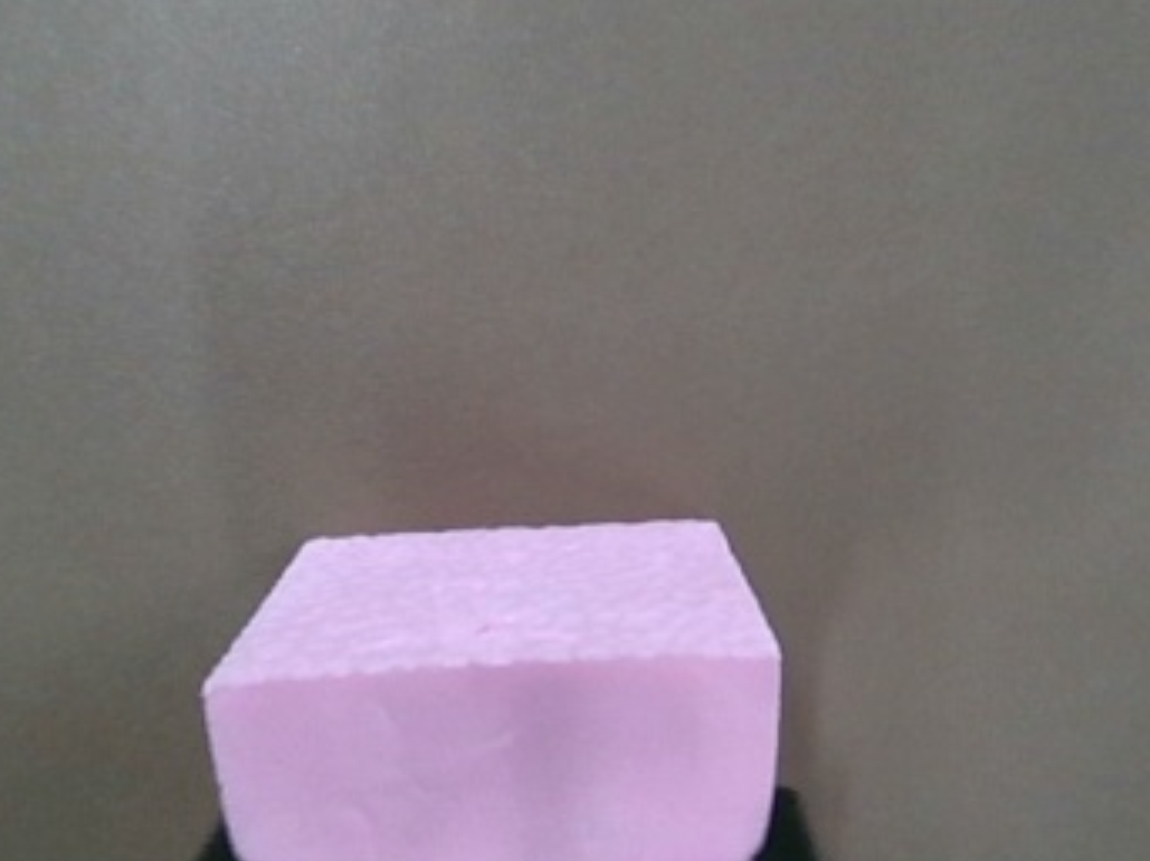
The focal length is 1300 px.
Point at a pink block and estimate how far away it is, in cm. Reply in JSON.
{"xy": [494, 742], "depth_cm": 12.9}
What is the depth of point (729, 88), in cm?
18.2
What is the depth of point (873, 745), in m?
0.197
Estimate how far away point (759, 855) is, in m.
0.138
